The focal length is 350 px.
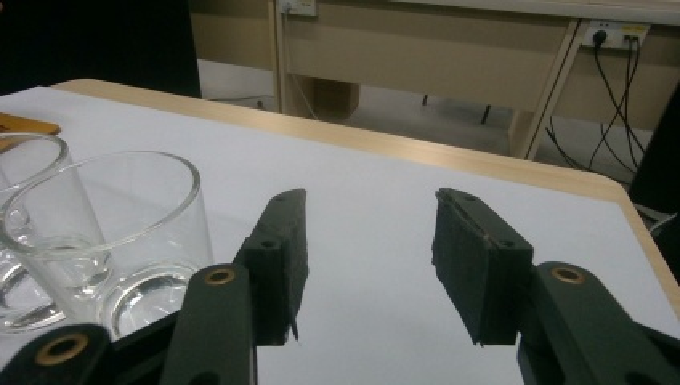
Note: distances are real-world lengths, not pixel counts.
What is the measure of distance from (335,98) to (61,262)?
6.788 ft

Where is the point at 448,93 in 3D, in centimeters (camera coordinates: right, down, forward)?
(46.9, -43.0, 150.8)

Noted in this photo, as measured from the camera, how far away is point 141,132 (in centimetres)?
38.1

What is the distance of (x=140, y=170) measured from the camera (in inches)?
6.83

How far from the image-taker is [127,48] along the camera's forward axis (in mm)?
1415

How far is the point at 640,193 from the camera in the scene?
45.76 inches

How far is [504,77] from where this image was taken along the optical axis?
1.394m

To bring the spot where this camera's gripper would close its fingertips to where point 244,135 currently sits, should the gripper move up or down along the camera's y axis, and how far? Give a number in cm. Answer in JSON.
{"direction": "up", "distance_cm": 7.0}

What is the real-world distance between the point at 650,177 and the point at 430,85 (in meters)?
0.839

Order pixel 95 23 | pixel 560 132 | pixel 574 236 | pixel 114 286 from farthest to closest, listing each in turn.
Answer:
1. pixel 560 132
2. pixel 95 23
3. pixel 574 236
4. pixel 114 286

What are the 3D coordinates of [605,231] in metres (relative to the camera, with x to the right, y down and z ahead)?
(0.205, 0.030, 0.267)

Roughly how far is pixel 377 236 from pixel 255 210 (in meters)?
0.097

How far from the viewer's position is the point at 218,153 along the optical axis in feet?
1.138

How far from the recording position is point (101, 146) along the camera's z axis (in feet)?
1.153

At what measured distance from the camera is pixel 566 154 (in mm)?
1788

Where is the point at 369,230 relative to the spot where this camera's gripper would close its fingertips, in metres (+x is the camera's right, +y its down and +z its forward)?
(0.013, 0.021, 0.146)

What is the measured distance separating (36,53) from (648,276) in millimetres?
1625

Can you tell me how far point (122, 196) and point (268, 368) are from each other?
11.4 cm

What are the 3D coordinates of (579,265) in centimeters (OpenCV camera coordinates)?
(16.4, 5.0, 23.7)

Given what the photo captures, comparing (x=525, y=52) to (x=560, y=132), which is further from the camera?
(x=560, y=132)

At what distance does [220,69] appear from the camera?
2.824m

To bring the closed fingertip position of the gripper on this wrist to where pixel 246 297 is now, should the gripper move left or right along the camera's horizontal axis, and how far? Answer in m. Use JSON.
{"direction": "left", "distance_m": 0.026}

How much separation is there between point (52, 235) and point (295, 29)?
63.52 inches

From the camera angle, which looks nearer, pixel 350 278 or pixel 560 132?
pixel 350 278

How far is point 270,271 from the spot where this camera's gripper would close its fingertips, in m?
0.047

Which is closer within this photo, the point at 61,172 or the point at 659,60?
the point at 61,172

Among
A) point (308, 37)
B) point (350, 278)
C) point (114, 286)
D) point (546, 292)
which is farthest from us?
point (308, 37)
